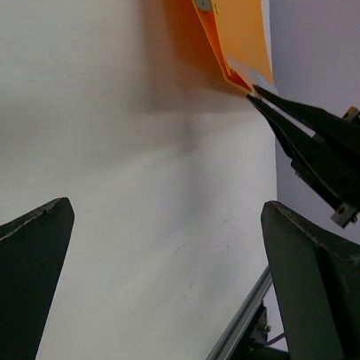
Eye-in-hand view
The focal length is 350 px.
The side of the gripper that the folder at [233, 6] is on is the right.
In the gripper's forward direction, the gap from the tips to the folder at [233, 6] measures 32.8cm.
